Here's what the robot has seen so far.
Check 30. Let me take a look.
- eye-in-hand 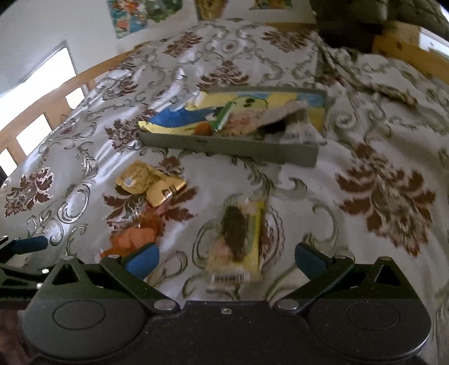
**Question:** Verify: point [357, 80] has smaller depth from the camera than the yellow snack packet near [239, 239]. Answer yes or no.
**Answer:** no

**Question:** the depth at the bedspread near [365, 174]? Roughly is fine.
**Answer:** 25 cm

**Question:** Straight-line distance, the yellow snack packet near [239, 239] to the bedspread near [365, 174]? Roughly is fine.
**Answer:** 20 cm

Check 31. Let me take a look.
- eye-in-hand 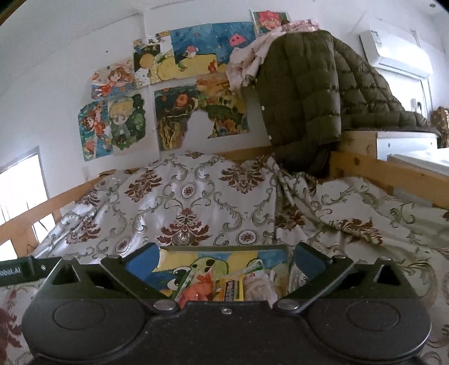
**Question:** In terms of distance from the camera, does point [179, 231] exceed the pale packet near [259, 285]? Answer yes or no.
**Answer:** yes

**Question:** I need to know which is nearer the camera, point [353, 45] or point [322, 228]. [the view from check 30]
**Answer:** point [322, 228]

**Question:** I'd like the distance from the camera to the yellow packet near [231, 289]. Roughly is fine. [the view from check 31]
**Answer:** 34 cm

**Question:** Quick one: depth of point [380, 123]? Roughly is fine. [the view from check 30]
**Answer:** 28 cm

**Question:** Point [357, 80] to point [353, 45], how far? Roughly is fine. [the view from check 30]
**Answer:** 32 cm

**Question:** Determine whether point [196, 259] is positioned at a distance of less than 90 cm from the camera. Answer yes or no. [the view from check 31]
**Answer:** yes

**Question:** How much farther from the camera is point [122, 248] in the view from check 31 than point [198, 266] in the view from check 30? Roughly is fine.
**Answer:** 34 cm

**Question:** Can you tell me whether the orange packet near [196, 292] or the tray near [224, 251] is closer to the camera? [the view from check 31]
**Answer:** the orange packet

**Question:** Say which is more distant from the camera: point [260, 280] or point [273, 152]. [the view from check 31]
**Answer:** point [273, 152]

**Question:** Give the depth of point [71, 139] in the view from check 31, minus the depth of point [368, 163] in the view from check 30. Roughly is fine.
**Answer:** 88 cm

